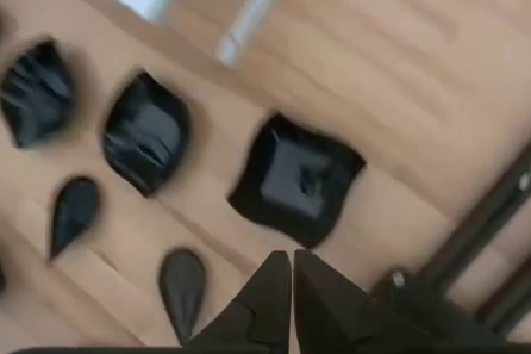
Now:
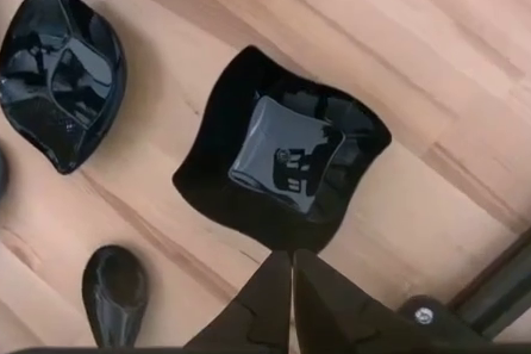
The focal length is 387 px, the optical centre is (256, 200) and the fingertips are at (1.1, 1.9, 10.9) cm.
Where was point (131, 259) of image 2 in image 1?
[194, 257]
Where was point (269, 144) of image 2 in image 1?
[288, 172]
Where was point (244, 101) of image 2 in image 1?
[272, 144]
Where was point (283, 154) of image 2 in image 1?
[298, 178]
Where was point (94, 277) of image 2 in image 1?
[167, 271]
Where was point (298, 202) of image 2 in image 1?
[308, 208]
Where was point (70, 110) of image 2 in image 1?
[153, 155]
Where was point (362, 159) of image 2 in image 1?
[349, 177]
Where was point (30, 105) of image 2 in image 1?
[127, 153]
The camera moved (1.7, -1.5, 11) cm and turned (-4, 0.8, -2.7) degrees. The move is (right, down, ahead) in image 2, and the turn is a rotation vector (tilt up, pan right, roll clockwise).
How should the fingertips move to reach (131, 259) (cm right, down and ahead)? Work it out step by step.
Same point in image 1: (194, 257)
Lens distortion: small
With the camera's turn undone = (194, 257) rotated by (4, -0.8, 2.7) degrees = (187, 227)
Shift in x = 187 - 131 = 56 px
Pixels from centre = 187 - 256 = -69 px
Depth = (focal length * move right - pixels from centre * move ahead) / shift = (387 * 1.7 - (-69) * 11) / 56 = (657.9 - (-759)) / 56 = 1416.9 / 56 = 25.3 cm
Right of the camera = (x - centre x) * depth / focal length = (131 - 256) * 25.3 / 387 = -8.2 cm
Down from the camera = (y - centre y) * depth / focal length = (259 - 200) * 25.3 / 387 = 3.9 cm
From the fingertips = (right, down, depth) - fingertips = (-8.2, 3.9, 25.3) - (1.1, 1.9, 10.9) = (-9.3, 2.0, 14.4) cm
Between the fingers? no
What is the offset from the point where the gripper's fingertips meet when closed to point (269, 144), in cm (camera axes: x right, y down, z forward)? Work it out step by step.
Same point in image 1: (288, 172)
Lens distortion: small
With the camera's turn undone = (288, 172) rotated by (4, -0.8, 2.7) degrees = (285, 146)
Shift in x = 285 - 269 = 16 px
Pixels from centre = 285 - 256 = 29 px
Depth = (focal length * move right - pixels from centre * move ahead) / shift = (387 * 1.7 - 29 * 11) / 16 = (657.9 - 319) / 16 = 338.9 / 16 = 21.2 cm
Right of the camera = (x - centre x) * depth / focal length = (269 - 256) * 21.2 / 387 = 0.7 cm
Down from the camera = (y - centre y) * depth / focal length = (144 - 200) * 21.2 / 387 = -3.1 cm
From the fingertips = (right, down, depth) - fingertips = (0.7, -3.1, 21.2) - (1.1, 1.9, 10.9) = (-0.4, -5.0, 10.3) cm
Between the fingers? no
